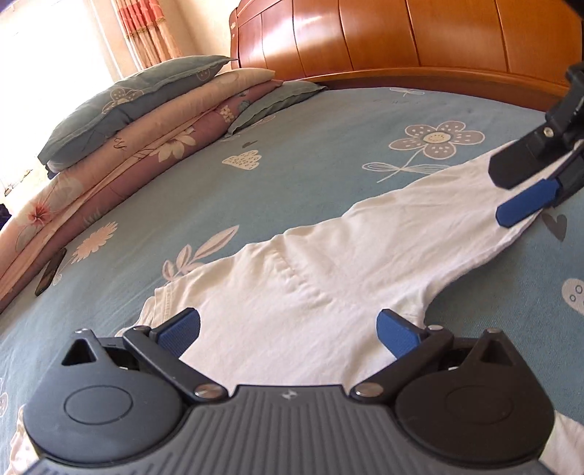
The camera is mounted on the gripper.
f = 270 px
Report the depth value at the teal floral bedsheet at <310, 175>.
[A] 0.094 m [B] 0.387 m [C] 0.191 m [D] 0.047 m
[B]
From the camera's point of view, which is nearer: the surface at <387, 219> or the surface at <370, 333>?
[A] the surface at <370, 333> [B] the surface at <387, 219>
[A]
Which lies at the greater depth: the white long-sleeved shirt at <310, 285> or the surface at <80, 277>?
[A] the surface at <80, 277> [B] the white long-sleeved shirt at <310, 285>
[A]
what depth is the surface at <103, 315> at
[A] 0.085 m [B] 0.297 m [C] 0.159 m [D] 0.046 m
[B]
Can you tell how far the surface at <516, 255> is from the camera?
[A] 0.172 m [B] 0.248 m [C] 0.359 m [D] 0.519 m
[A]
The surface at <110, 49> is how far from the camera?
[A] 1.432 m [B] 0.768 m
[A]
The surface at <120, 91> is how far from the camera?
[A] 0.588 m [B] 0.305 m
[A]
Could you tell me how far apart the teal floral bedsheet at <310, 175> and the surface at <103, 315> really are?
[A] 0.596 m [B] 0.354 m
[B]
